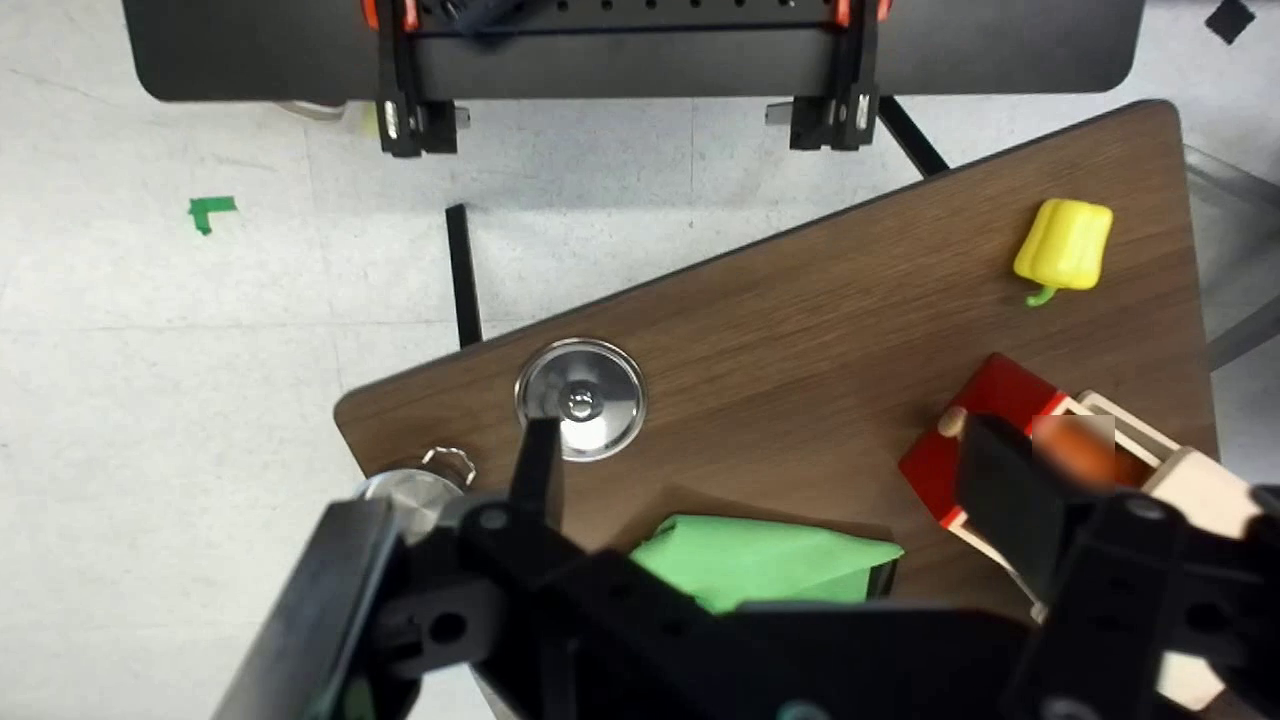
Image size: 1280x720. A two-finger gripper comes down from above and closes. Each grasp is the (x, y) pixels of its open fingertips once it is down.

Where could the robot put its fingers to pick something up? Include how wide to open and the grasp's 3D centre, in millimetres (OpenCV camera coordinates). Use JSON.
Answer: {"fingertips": [[997, 247], [1110, 238]], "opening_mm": 80, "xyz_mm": [290, -85, 519]}

